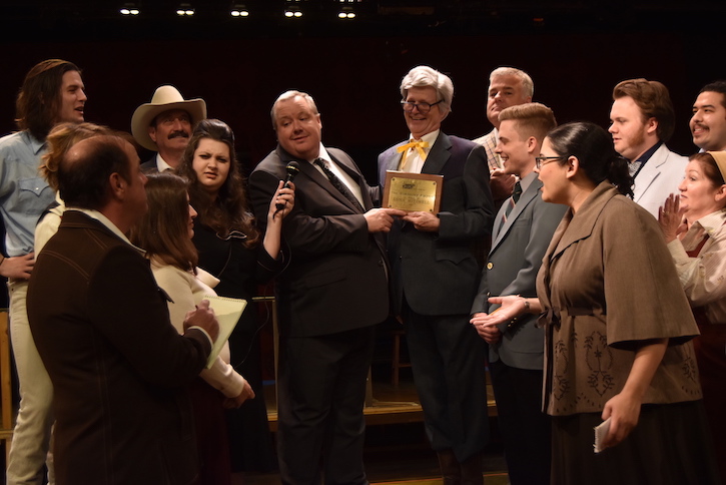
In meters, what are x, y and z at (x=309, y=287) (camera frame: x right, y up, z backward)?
(-0.22, -0.19, -3.29)

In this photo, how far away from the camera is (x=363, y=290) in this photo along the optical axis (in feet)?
10.8

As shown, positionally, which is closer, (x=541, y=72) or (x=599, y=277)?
(x=599, y=277)

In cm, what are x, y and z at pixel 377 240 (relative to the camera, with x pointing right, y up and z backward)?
(6, 1, -346)

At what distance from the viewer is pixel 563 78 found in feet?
25.3

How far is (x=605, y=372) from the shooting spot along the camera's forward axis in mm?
2193

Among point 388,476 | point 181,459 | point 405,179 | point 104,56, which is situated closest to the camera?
point 181,459

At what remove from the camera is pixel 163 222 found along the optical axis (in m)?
2.43

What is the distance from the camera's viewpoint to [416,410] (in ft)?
14.8

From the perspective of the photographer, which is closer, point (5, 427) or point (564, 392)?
point (564, 392)

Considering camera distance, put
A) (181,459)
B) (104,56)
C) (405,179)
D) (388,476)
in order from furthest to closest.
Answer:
(104,56), (388,476), (405,179), (181,459)

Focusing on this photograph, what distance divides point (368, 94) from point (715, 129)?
439 centimetres

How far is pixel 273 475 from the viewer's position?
14.7 ft

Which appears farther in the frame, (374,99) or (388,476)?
(374,99)

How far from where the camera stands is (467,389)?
11.2 ft

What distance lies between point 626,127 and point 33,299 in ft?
8.16

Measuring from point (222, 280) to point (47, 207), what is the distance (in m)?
0.74

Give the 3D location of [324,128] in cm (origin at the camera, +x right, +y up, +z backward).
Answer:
(-36, 108, -750)

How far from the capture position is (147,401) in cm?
195

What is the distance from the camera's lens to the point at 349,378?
3385 millimetres

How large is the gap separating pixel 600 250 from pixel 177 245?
125cm

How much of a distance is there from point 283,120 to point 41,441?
62.9 inches

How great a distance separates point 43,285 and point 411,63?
6.02 m
